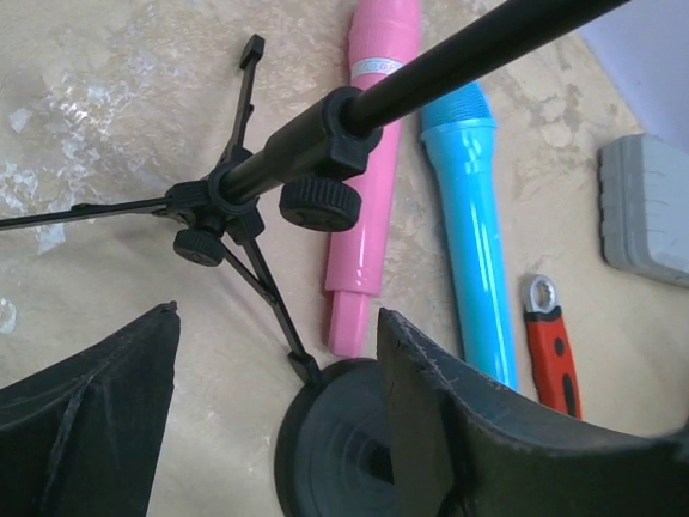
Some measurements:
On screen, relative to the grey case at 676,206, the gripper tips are lower.
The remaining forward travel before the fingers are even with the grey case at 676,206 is 231 mm.
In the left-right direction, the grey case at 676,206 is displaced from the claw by 332 mm to the right.
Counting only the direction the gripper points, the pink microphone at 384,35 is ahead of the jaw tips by 214 mm.
